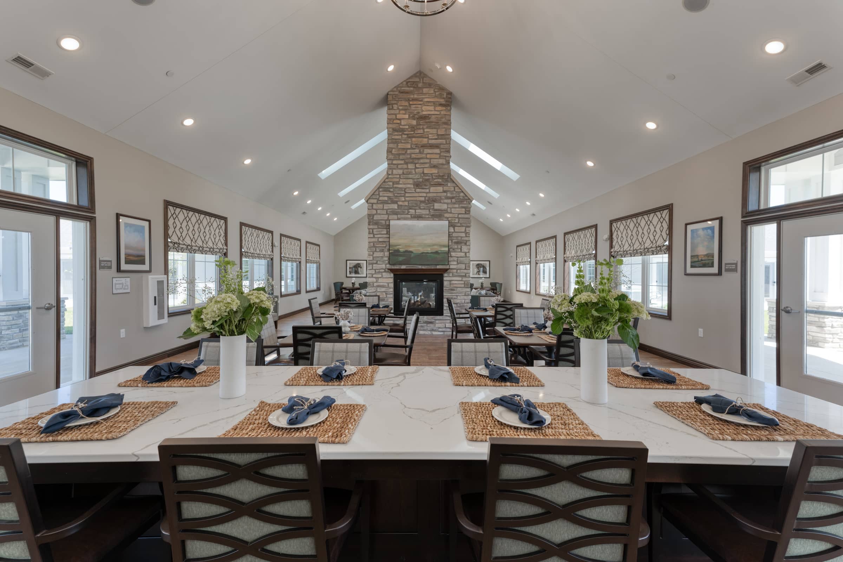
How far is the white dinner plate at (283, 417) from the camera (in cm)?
128.8
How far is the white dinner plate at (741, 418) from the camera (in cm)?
128.8
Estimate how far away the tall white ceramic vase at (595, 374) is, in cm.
149.3
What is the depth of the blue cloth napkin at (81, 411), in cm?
132.3
